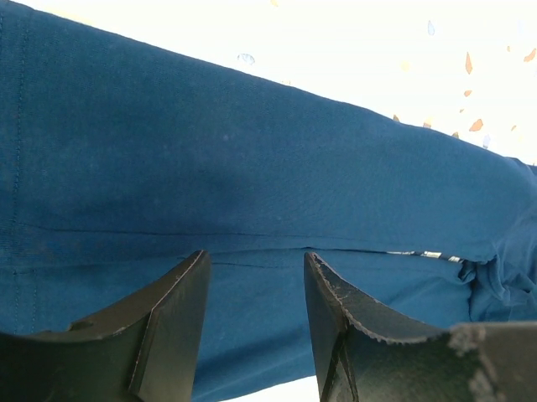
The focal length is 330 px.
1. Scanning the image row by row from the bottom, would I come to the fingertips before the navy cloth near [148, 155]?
yes
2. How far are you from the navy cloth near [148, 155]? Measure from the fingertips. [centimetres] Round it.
about 7cm
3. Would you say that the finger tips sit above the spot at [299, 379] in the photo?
yes
